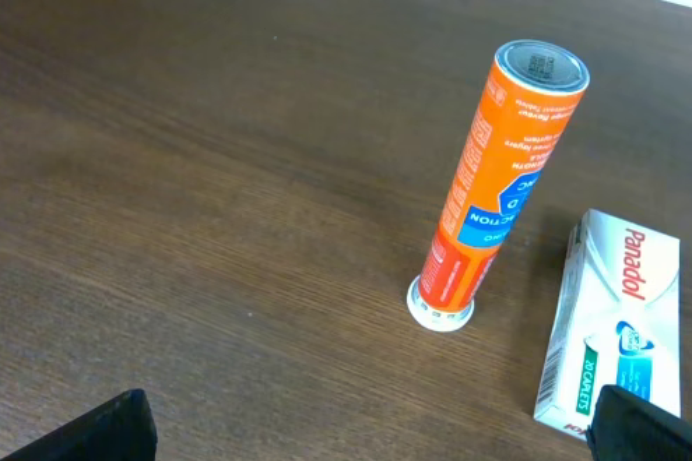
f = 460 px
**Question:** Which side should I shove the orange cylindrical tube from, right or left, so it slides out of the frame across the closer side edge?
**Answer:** left

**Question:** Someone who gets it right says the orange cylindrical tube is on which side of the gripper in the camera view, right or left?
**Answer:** right

